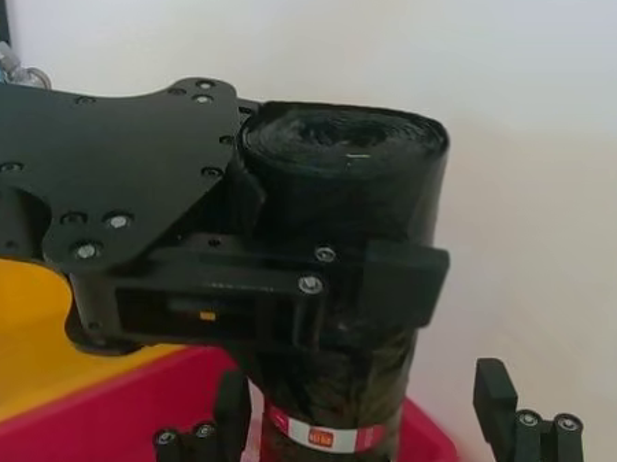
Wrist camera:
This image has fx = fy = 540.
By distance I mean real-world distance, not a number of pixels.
The segment joining point <513, 119> and point <440, 52> has a length of 5.7 centimetres.
From the viewpoint of this photo, point <243, 326> is 12.8 centimetres away.
Along the camera's viewing axis, point <440, 52> is 29.2 centimetres out.
